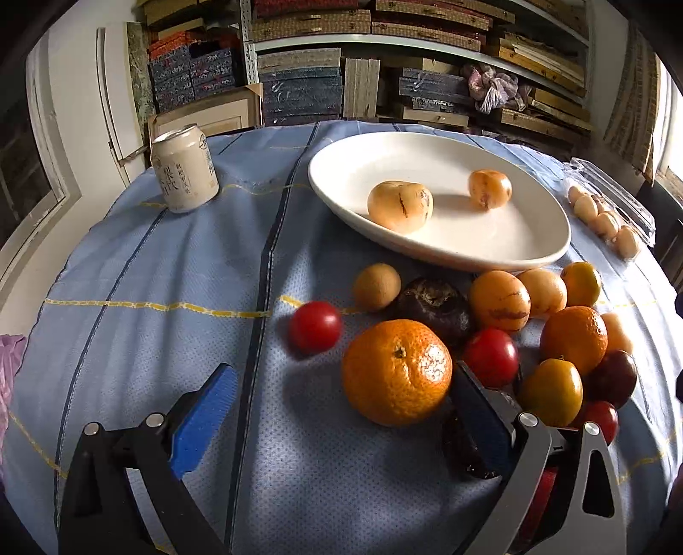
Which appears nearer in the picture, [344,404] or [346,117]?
[344,404]

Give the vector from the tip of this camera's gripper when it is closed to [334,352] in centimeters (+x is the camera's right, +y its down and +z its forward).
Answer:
(-0.4, -0.2, 0.8)

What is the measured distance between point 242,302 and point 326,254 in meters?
0.068

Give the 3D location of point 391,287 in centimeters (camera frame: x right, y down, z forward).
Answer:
(2.7, -0.2, 14.2)

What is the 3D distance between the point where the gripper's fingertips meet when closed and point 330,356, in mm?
9

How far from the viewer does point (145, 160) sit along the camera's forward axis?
1021 mm

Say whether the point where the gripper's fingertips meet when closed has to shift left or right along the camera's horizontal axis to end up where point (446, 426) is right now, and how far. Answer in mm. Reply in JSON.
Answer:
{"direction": "right", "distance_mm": 49}

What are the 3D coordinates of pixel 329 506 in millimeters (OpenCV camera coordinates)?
(-6, 95, 86)

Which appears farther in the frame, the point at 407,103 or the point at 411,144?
the point at 407,103

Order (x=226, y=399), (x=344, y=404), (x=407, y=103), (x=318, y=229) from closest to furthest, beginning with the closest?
(x=226, y=399)
(x=344, y=404)
(x=318, y=229)
(x=407, y=103)

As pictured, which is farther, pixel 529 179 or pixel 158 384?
pixel 529 179

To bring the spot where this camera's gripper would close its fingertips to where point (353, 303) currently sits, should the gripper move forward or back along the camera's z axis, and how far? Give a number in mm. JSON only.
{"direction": "forward", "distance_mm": 28}

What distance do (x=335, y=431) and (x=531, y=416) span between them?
0.279ft

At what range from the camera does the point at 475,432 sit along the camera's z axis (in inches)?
3.02

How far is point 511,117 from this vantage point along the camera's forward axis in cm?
87.2

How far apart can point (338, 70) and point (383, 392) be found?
1.350 m

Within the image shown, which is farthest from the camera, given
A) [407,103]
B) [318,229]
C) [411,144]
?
[407,103]

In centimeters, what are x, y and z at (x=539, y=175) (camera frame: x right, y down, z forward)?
(34.6, -20.3, 33.2)

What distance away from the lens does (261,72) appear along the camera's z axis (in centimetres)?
88.8

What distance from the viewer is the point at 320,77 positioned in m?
0.935

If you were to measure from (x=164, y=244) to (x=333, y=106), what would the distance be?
120.6cm

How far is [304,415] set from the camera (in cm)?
11.5

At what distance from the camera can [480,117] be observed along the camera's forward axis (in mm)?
1001

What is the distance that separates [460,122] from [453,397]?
1.420 metres

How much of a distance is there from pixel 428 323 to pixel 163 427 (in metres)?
0.124

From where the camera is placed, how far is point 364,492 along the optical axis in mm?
90

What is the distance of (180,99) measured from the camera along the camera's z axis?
3.080ft
